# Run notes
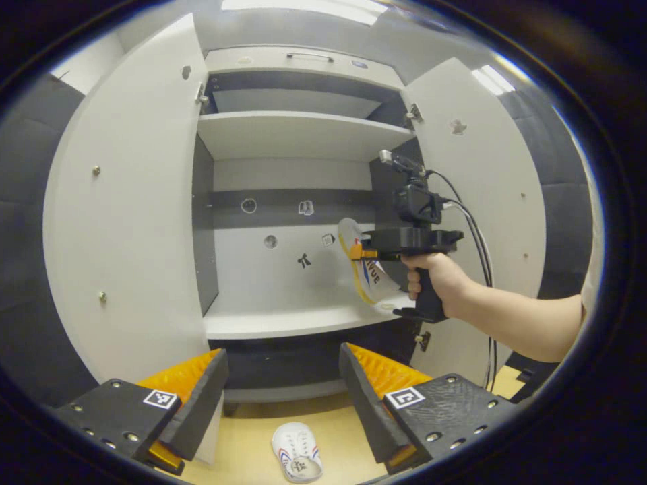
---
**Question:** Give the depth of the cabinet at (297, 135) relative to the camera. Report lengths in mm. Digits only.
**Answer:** 449

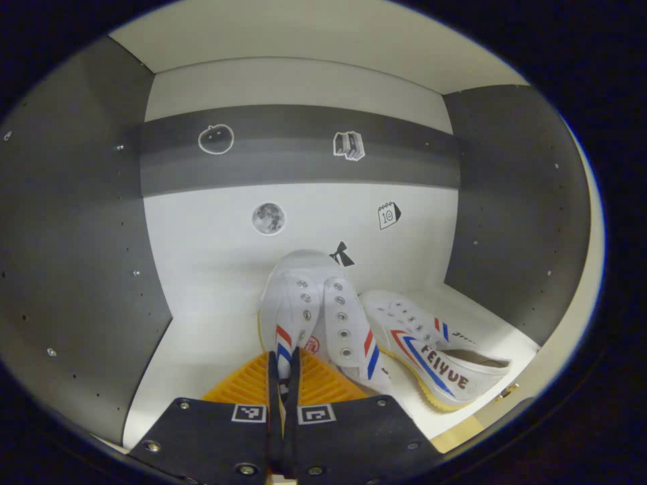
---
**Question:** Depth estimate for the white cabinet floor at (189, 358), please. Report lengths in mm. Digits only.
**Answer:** 187

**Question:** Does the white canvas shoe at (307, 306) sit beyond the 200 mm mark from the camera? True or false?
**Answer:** False

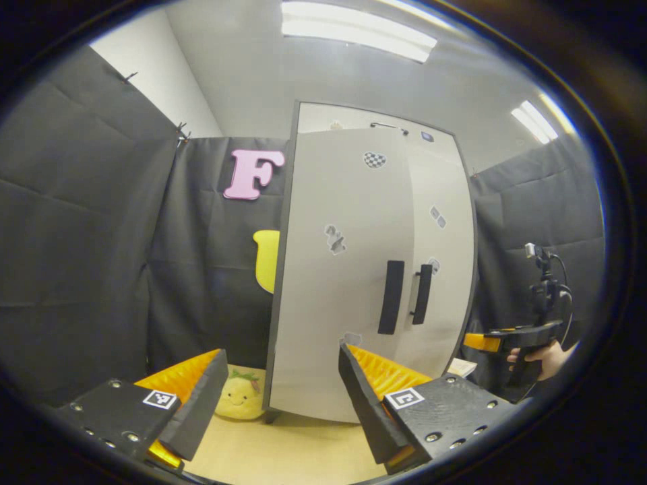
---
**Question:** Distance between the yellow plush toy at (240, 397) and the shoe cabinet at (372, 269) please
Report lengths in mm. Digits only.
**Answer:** 622

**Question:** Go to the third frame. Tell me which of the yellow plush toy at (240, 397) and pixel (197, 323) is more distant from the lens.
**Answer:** pixel (197, 323)

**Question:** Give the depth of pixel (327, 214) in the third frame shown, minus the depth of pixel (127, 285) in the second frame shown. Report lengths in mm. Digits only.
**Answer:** 311

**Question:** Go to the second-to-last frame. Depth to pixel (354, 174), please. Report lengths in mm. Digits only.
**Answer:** 282

